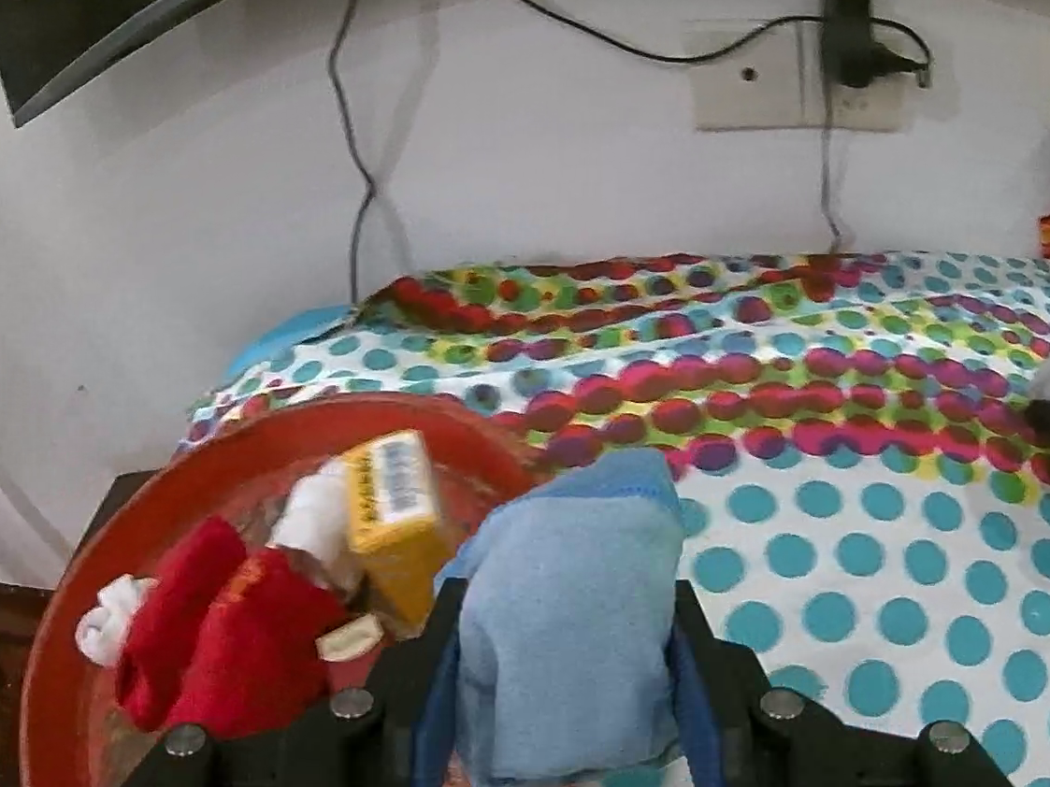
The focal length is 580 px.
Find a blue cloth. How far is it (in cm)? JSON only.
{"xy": [567, 614], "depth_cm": 9.1}
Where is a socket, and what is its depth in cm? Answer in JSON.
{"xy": [754, 87], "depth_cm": 34.5}
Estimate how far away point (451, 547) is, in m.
0.188
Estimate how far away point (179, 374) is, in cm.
52.9
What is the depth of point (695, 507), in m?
0.275
